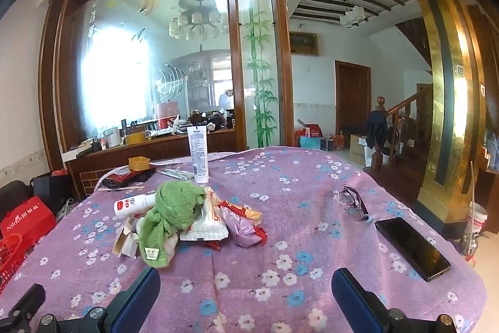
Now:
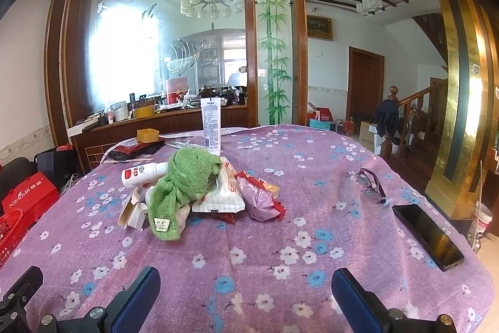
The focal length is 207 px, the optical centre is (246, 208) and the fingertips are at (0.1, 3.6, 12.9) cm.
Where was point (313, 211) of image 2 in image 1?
[295, 234]
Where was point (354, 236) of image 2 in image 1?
[333, 256]
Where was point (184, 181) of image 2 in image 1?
[171, 213]
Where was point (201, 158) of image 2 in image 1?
[185, 191]
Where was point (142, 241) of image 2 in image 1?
[135, 268]
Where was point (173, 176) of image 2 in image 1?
[160, 208]
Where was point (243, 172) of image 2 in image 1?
[225, 202]
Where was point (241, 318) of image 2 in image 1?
out of view
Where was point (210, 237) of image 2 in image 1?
[196, 263]
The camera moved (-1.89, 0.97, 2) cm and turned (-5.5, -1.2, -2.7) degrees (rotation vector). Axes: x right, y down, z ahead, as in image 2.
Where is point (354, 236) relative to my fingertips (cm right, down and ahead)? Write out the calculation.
Same point in image 1: (333, 256)
Lens distortion: too large to triangulate
Depth ≈ 24.8 cm
Right of the camera ≈ 14.5 cm
Down from the camera ≈ 3.7 cm
From the fingertips = (right, down, depth) - fingertips = (14.5, 3.7, 24.8) - (0.1, 3.6, 12.9) = (14.4, 0.1, 11.9) cm
Between the fingers? no
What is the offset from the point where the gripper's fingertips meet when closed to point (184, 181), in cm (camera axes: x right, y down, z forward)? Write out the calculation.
Same point in image 1: (171, 213)
Lens distortion: small
With the camera's turn undone = (171, 213) rotated by (5.5, 1.2, 2.7) degrees = (176, 190)
Disparity in y = 190 - 181 = 9 px, too small to triangulate
Depth ≈ 24.4 cm
Right of the camera ≈ -7.5 cm
Down from the camera ≈ -3.4 cm
From the fingertips = (right, down, depth) - fingertips = (-7.5, -3.4, 24.4) - (0.1, 3.6, 12.9) = (-7.6, -7.0, 11.5) cm
Between the fingers? no
